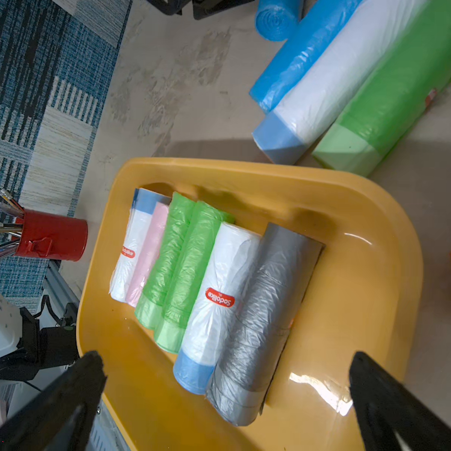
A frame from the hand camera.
[request] depth of the blue roll at [326, 19]
[reply] 0.213 meters
[request] Measure the sideways offset of the white roll at [309, 108] from the jaws.
[reply] 0.068 meters to the right
[request] Find the gripper displacement, left-right and up-down in the camera view, that aligns it with the blue roll at [326, 19].
[reply] 0.083 meters to the right and 0.137 meters up
[request] How far must I push the gripper forward so the fingertips line up with the white roll at [309, 108]?
[reply] 0.167 meters
[request] In the gripper's own frame, what's the up/down move from the current aim to the white roll at [309, 108]?
[reply] 0.074 meters up
